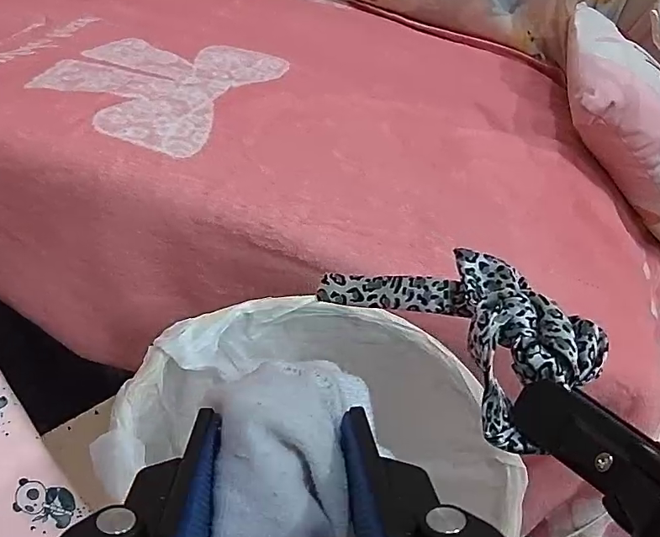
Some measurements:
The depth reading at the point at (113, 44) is 53 centimeters.
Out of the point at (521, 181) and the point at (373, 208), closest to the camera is the point at (373, 208).
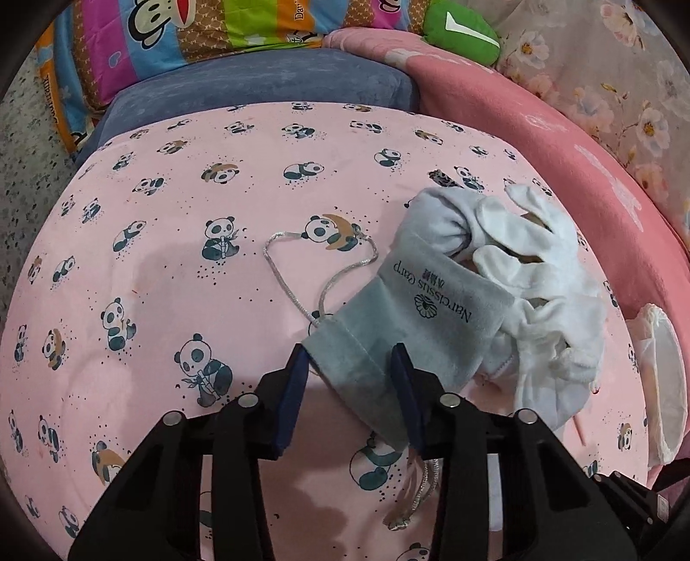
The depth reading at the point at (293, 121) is 24 centimeters.
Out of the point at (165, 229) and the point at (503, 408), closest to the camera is the point at (503, 408).
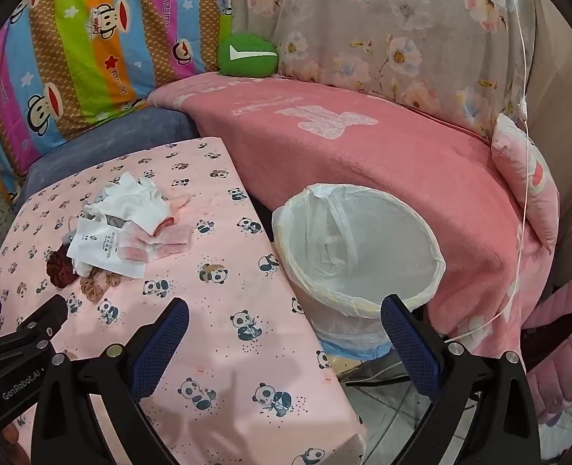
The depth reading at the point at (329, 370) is 20 centimeters.
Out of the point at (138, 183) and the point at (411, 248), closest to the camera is the point at (138, 183).
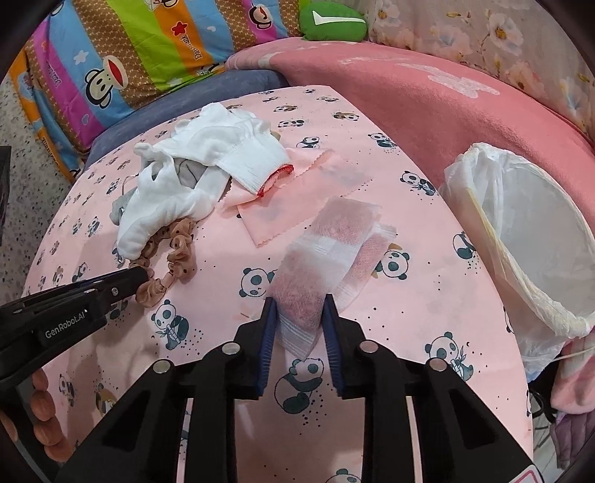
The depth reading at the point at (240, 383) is 6 centimeters.
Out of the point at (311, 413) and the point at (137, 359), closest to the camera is the point at (311, 413).
